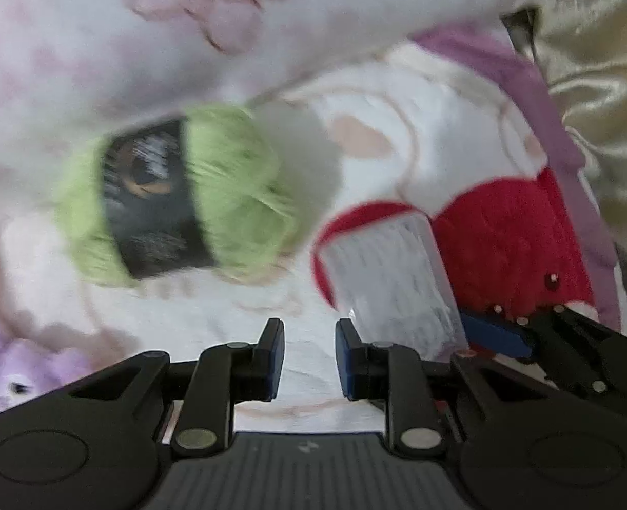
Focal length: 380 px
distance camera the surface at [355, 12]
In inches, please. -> 6.5 inches
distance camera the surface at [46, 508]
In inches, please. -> 1.4 inches
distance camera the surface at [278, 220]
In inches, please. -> 7.6 inches
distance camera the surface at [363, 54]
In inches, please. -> 8.2 inches
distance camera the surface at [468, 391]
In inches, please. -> 3.1 inches
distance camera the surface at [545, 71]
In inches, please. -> 18.4 inches
